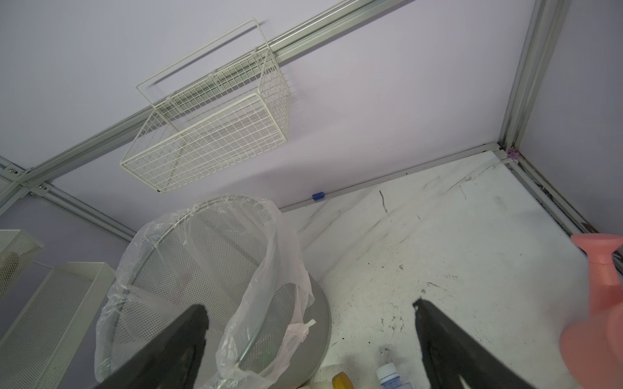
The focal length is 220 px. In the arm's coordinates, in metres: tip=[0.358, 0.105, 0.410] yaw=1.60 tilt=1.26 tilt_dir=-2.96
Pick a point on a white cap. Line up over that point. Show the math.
White cap: at (386, 371)
Going straight down, the gripper lands at: (405, 382)
Error right in the picture: about -0.022 m
Error up in the picture: about 0.011 m
Picture right, in the arm's axes = (cos(yaw), sin(yaw)) = (cos(1.60), sin(1.60)) = (-0.029, 1.000)
Picture up, in the arm's axes = (-sin(yaw), cos(yaw)) = (-1.000, -0.029)
Move = error right * picture right + error up * picture up = -0.022 * (-0.029, 1.000) + 0.011 * (-1.000, -0.029) = (-0.010, -0.022) m
Goal = tip + move = (0.358, 0.105) + (-0.010, -0.022) = (0.348, 0.083) m
Distance to move = sqrt((-0.010)^2 + (-0.022)^2) = 0.024 m
Lined up already (within 0.02 m)? 0.024 >= 0.02, so no
